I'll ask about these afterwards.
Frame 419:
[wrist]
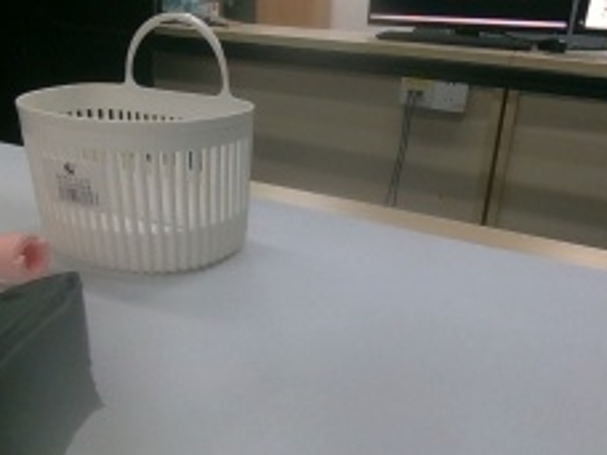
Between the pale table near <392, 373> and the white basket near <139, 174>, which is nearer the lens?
The pale table
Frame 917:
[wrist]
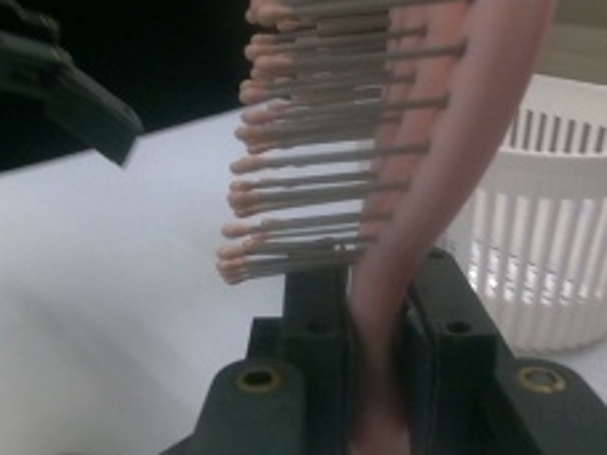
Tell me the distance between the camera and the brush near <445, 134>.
Around 0.071 m
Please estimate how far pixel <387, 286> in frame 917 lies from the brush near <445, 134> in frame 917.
Around 0.023 m
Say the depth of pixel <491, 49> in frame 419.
Around 1.516 m
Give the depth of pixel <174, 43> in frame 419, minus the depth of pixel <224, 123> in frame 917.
1.096 m
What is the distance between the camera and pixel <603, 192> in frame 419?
Around 1.431 m
